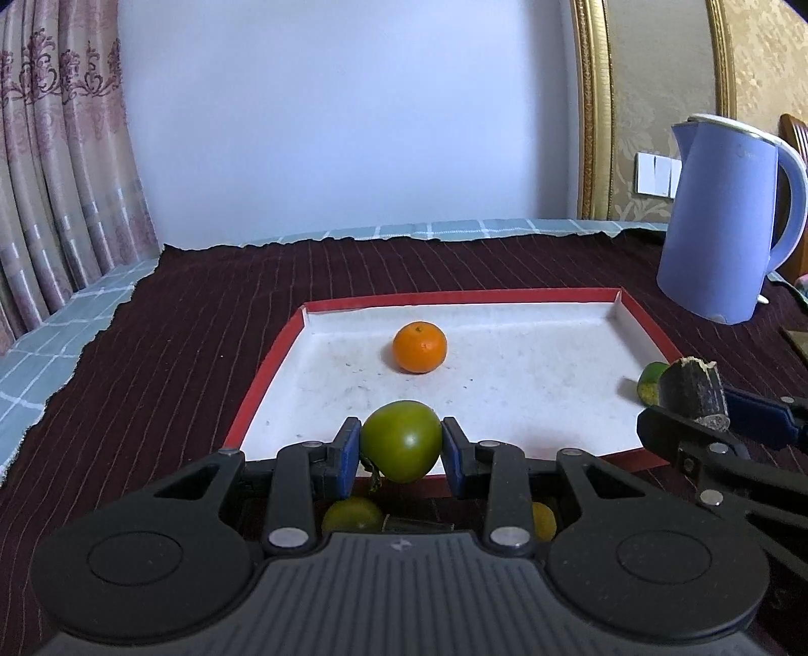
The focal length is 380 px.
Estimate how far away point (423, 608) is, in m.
0.043
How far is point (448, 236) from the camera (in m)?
0.579
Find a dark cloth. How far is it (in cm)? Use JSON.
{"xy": [177, 323], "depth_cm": 41.1}
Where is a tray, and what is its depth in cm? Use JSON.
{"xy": [649, 323], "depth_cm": 27.8}
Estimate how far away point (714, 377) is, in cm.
11.3
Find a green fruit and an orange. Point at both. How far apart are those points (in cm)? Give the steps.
Green fruit: pixel (402, 440), depth ≈ 13.2 cm
Orange: pixel (420, 347), depth ≈ 28.7 cm
Difference in the image plane ≈ 3.2 cm
Depth difference = 28.7 − 13.2 = 15.5 cm
Total distance = √(difference in the image plane² + depth difference²) = √(3.2² + 15.5²) = 15.8 cm
